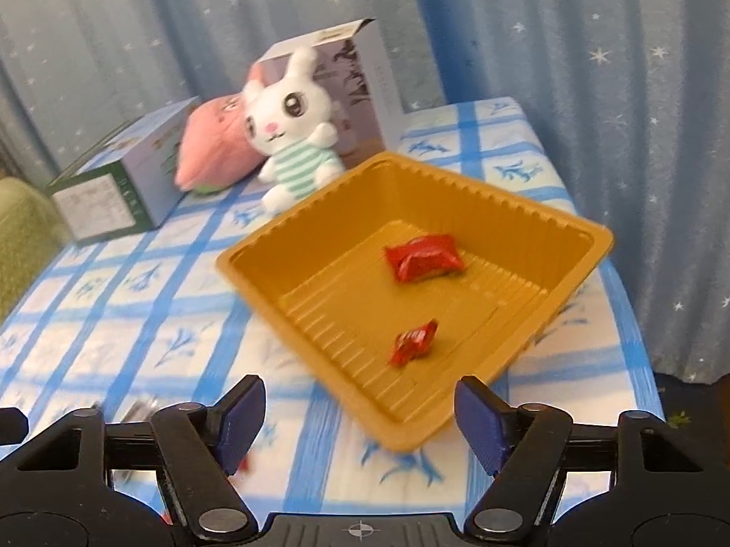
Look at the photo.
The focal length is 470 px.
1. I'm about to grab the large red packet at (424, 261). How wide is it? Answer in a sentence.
The real-world width of the large red packet at (424, 261) is close to 3.8 cm.
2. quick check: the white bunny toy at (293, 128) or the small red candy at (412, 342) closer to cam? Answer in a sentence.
Comparing the white bunny toy at (293, 128) with the small red candy at (412, 342), the nearer to the camera is the small red candy.
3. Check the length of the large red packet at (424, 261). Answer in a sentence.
The true length of the large red packet at (424, 261), not its pixel size, is 6.2 cm.
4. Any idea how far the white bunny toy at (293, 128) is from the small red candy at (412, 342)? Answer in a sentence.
In the real scene, the white bunny toy at (293, 128) and the small red candy at (412, 342) are separated by 30.8 cm, point to point.
